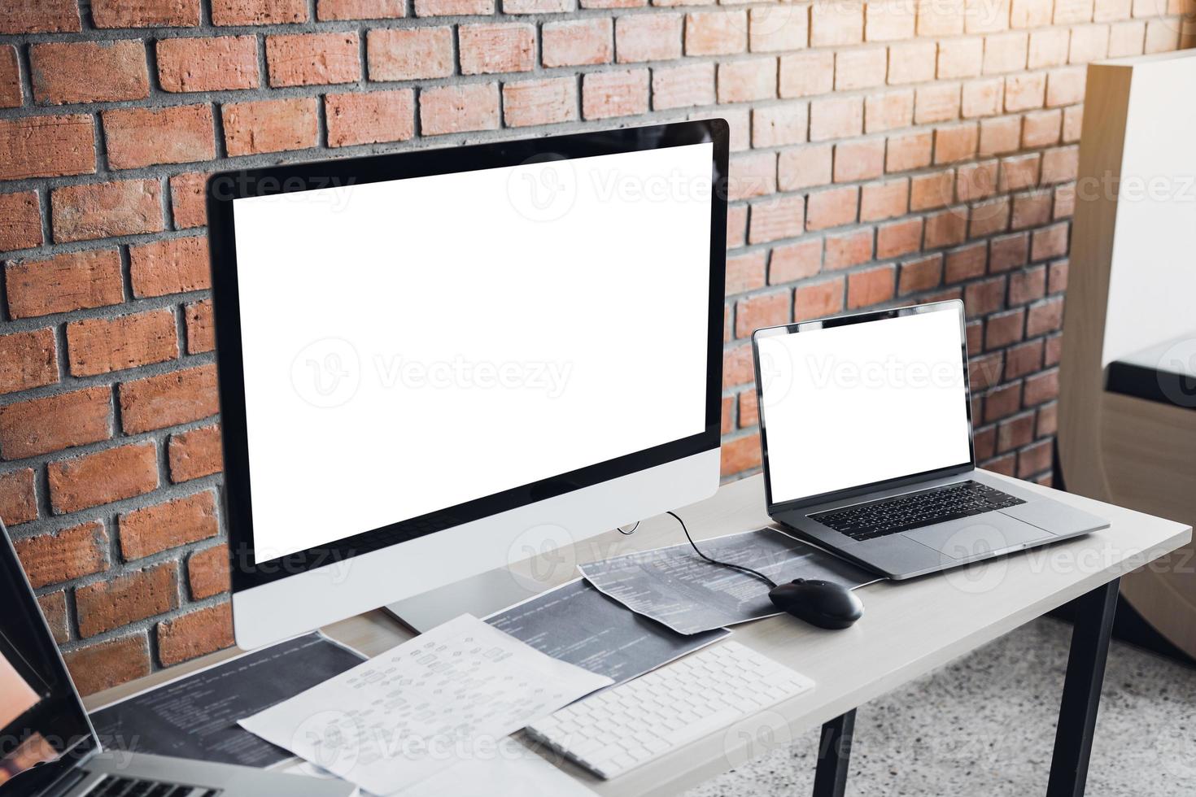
range to the white wireless keyboard at (666,709): 1.7 m.
distance camera to the desktop computer monitor at (462,359): 1.8 m.
Euclidean distance the desktop computer monitor at (462,359) to the wireframe sketch paper at (715,585): 0.4 m.
